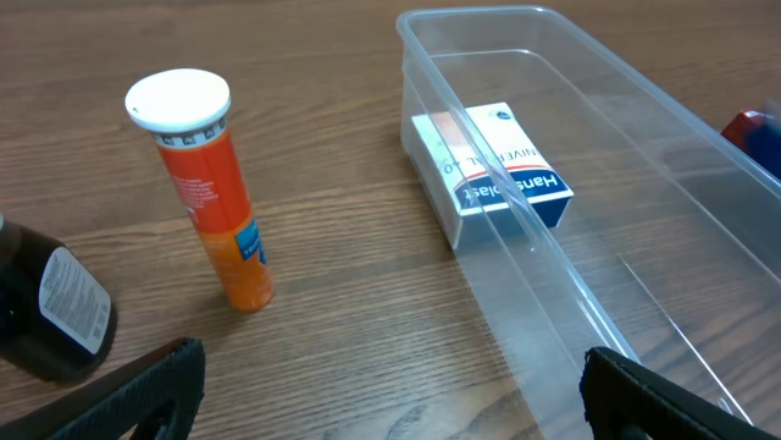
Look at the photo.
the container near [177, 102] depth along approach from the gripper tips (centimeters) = 6.6
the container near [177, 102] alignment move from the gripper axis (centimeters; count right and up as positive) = [-7.2, +5.0]
